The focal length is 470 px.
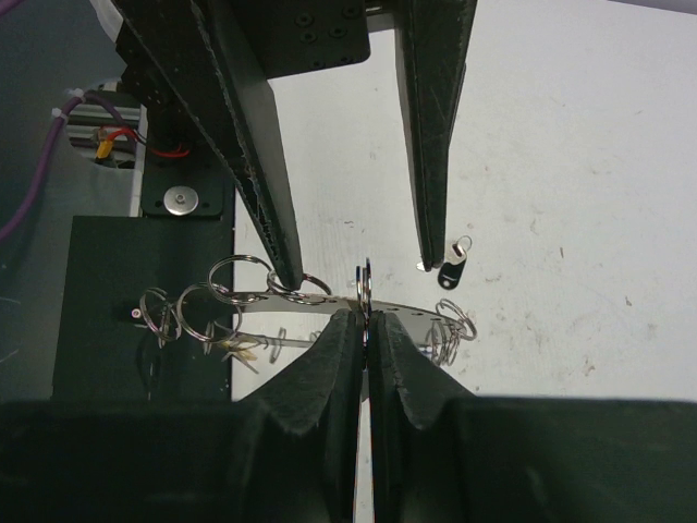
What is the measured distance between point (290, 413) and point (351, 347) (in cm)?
5.1

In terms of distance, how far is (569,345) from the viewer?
1.559 feet

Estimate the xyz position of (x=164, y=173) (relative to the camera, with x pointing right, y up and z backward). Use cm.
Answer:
(-16.7, 8.0, -44.1)

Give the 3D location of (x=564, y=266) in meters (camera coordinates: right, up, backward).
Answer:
(0.237, -0.005, -0.505)

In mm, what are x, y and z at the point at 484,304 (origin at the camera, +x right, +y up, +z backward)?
(137, -43, -471)

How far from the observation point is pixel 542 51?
1.982 ft

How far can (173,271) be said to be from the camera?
417 mm

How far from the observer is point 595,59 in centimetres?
62.0

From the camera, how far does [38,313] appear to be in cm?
39.0

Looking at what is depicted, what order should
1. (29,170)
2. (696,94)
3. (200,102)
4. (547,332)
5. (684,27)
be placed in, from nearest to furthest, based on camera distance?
(200,102)
(29,170)
(547,332)
(696,94)
(684,27)

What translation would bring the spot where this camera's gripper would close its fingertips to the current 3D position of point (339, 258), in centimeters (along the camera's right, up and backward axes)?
(-1.4, 2.1, -30.7)

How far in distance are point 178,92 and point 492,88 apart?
52.5 centimetres

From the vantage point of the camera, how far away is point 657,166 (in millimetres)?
582

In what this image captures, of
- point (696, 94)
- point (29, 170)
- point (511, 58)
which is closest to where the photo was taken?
point (29, 170)

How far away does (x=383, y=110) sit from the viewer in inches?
20.57

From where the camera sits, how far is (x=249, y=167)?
128 mm

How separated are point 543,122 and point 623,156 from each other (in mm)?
115

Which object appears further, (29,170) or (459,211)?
(459,211)

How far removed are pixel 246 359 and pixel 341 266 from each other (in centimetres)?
12.1

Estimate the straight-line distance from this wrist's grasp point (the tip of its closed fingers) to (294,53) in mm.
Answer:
92

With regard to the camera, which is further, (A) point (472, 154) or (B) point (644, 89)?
(B) point (644, 89)

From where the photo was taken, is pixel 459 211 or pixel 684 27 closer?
pixel 459 211

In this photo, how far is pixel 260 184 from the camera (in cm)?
13.1

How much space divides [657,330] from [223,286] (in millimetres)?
463

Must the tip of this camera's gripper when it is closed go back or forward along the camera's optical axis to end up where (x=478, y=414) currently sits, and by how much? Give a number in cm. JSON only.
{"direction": "back", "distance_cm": 11.3}

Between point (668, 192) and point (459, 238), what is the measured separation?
1.010ft

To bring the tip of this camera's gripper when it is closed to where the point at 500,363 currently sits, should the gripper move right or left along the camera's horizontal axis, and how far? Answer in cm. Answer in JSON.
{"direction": "right", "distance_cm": 14.3}
